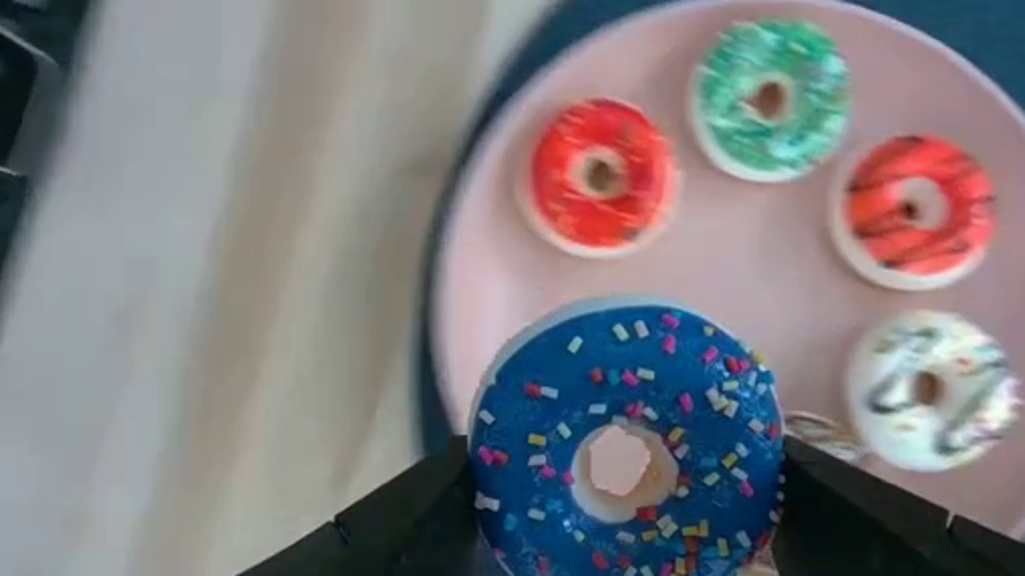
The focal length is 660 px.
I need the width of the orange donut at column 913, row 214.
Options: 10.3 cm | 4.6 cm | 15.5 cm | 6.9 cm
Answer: 4.6 cm
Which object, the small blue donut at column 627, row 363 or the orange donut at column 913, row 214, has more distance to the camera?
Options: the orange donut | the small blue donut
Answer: the orange donut
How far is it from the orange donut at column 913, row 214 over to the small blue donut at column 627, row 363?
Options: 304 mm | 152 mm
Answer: 152 mm
